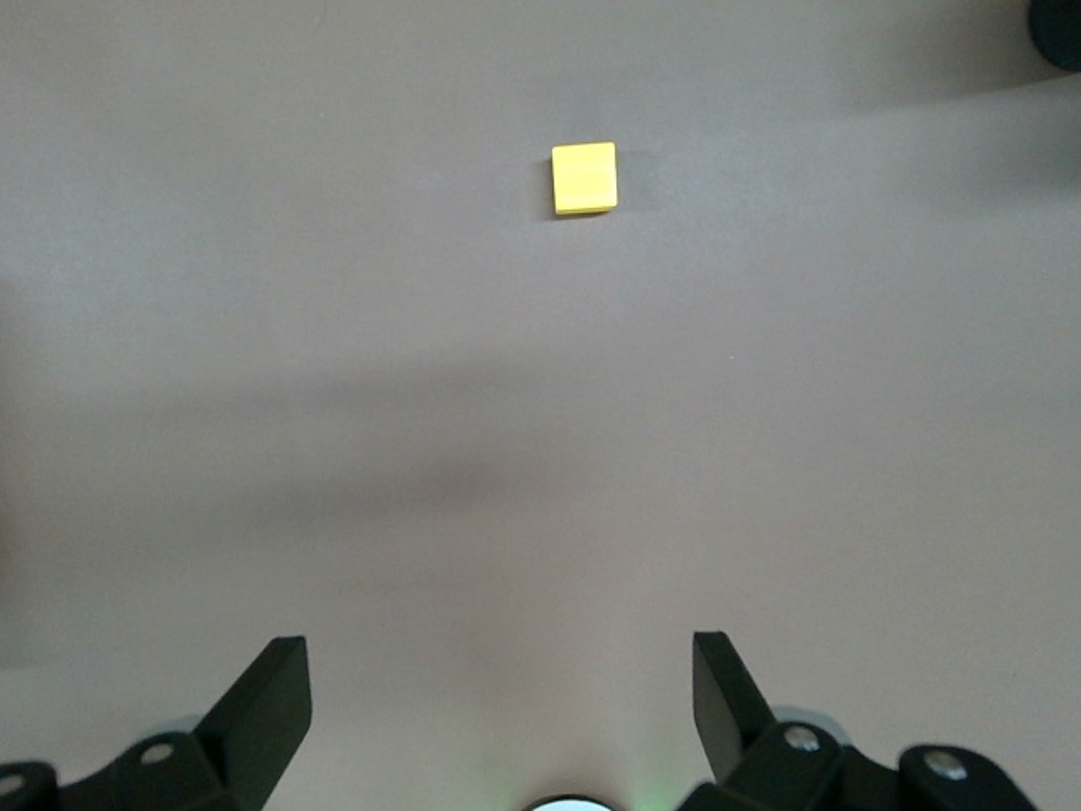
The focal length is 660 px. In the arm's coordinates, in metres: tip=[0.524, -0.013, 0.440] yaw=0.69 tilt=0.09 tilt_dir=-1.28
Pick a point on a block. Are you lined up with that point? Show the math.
Block: at (586, 178)
Going straight down, the gripper lands at: (544, 377)
Offset right in the picture ~ 0.037 m
Offset up in the picture ~ 0.167 m
Picture right, in the arm's axes = (cos(yaw), sin(yaw)) = (cos(0.69), sin(0.69)) = (0.771, 0.637)
Picture up, in the arm's axes = (-sin(yaw), cos(yaw)) = (-0.637, 0.771)
Move = offset right * picture right + offset up * picture up = 0.037 * (0.771, 0.637) + 0.167 * (-0.637, 0.771) = (-0.078, 0.152) m
Goal = tip + move = (0.524, -0.013) + (-0.078, 0.152) = (0.446, 0.139) m
Distance to move = sqrt((-0.078)**2 + 0.152**2) = 0.171 m
Lined up (within 0.02 m)? 0.171 >= 0.02, so no
